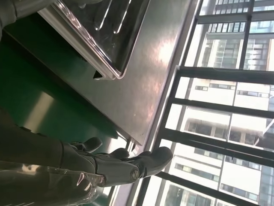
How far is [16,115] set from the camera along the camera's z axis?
272 millimetres

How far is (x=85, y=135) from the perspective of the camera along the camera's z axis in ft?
1.40

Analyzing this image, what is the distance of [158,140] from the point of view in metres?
2.98

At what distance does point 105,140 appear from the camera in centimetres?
50.1
